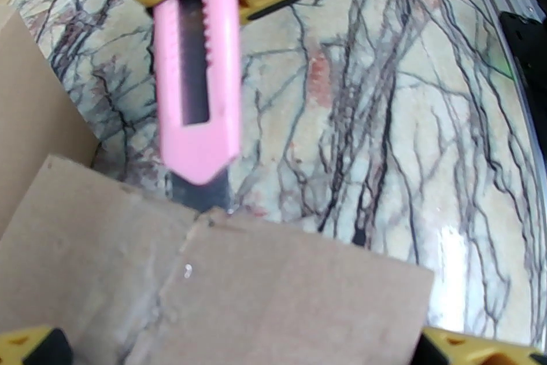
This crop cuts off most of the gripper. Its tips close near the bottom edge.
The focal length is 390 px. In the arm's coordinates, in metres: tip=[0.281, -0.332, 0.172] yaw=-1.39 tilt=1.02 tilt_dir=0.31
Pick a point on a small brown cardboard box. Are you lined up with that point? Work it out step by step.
Small brown cardboard box: pixel (259, 332)
Spot straight below the gripper: (217, 342)
Offset right in the image: about 0.012 m
Offset up in the image: about 0.002 m
Image right, in the arm's axes = (cos(yaw), sin(yaw)) = (cos(-1.39), sin(-1.39)) = (0.180, -0.984)
Image up, in the arm's axes = (-sin(yaw), cos(yaw)) = (0.984, 0.180)
Move = offset right * image right + offset up * image up = 0.012 * (0.180, -0.984) + 0.002 * (0.984, 0.180) = (0.004, -0.011) m
New position = tip + move = (0.281, -0.332) + (0.004, -0.011) = (0.285, -0.343) m
Length of the move = sqrt(0.004^2 + (-0.011)^2) = 0.012 m
Lined up (within 0.02 m)? 0.012 < 0.02, so yes
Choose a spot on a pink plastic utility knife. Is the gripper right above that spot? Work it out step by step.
Pink plastic utility knife: pixel (199, 82)
Spot straight below the gripper: (217, 342)
Offset right in the image: about -0.003 m
Offset up in the image: about 0.073 m
Image right, in the arm's axes = (cos(yaw), sin(yaw)) = (cos(-1.39), sin(-1.39)) = (0.180, -0.984)
Image up, in the arm's axes = (-sin(yaw), cos(yaw)) = (0.984, 0.180)
Move = offset right * image right + offset up * image up = -0.003 * (0.180, -0.984) + 0.073 * (0.984, 0.180) = (0.071, 0.016) m
New position = tip + move = (0.281, -0.332) + (0.071, 0.016) = (0.352, -0.316) m
Length of the move = sqrt(0.071^2 + 0.016^2) = 0.073 m
Lined up (within 0.02 m)? 0.073 >= 0.02, so no
